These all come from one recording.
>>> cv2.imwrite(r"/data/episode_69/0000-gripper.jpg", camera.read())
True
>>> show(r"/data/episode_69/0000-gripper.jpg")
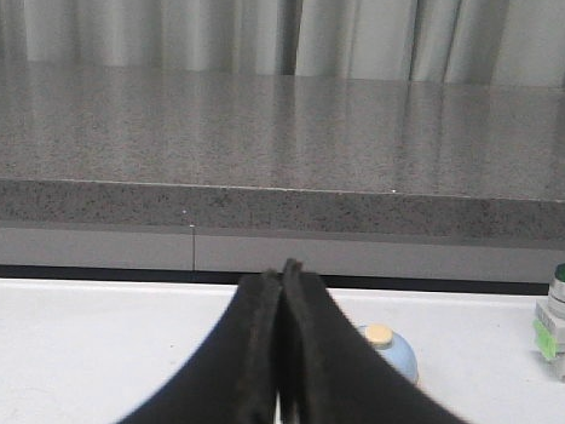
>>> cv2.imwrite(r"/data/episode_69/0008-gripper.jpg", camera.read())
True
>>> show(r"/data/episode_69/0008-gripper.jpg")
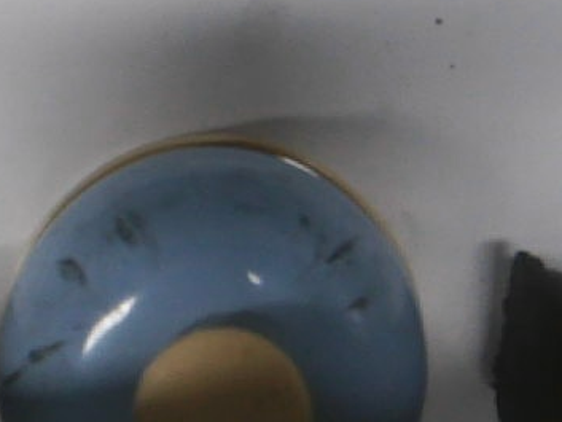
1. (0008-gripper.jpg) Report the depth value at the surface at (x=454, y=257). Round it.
14 centimetres
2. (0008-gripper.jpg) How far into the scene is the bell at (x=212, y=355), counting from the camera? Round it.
9 centimetres
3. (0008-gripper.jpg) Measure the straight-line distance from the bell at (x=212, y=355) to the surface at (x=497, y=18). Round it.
8 centimetres
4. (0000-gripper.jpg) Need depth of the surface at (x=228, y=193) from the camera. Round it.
51 centimetres
